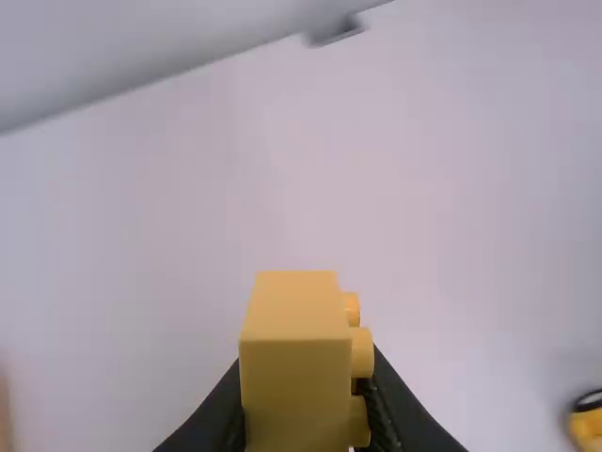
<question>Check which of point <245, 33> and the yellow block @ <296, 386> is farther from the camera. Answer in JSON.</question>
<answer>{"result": "point <245, 33>"}</answer>
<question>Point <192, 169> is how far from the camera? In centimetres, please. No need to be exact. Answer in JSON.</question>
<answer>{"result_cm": 31}</answer>
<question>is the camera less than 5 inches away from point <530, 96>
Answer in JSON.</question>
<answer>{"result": false}</answer>
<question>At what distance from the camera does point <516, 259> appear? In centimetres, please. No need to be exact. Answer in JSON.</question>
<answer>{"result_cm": 27}</answer>
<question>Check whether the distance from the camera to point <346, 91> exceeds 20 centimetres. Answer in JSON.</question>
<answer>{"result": true}</answer>
